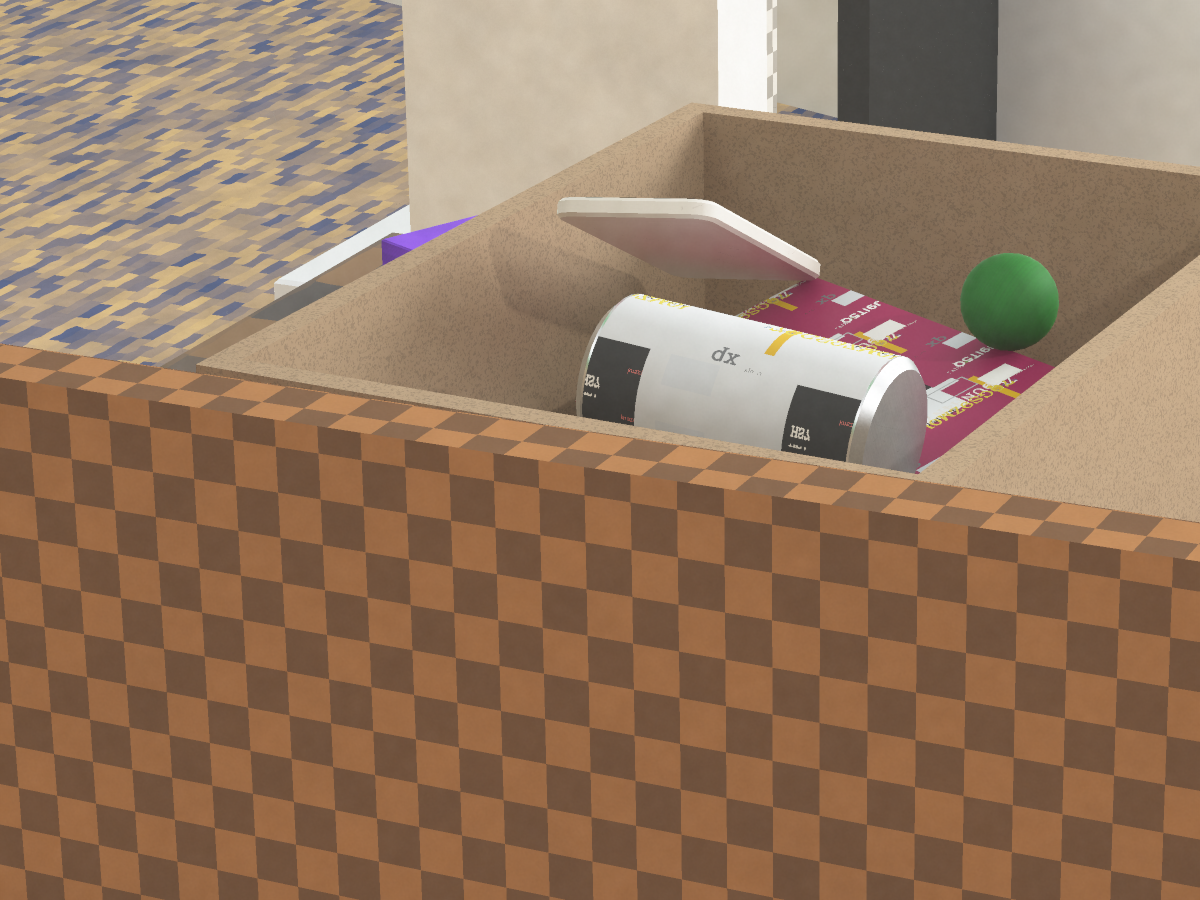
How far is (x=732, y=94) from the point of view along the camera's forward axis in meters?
2.906

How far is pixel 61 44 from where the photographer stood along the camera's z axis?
5.799 meters

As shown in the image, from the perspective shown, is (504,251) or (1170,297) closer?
(1170,297)

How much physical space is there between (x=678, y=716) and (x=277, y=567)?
0.099 meters

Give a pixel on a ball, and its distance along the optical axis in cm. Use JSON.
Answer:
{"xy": [1009, 301], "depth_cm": 156.3}

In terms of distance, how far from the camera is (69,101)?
5.499 m

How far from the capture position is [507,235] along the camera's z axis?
161.7cm

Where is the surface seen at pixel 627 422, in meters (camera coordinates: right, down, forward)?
(0.010, -0.010, 1.489)

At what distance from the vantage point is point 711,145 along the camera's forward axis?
176.3 centimetres

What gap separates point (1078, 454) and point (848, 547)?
0.639m

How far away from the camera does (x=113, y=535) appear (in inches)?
34.76

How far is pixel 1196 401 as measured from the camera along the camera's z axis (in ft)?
5.038

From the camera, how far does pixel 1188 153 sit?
4.901 metres

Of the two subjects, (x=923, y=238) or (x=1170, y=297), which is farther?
(x=923, y=238)

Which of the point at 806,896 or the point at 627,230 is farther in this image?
the point at 627,230

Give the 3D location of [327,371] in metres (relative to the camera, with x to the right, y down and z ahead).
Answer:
(-0.105, -0.030, 1.508)

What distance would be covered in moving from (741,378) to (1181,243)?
28.5cm

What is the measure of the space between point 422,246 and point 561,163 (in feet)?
4.552
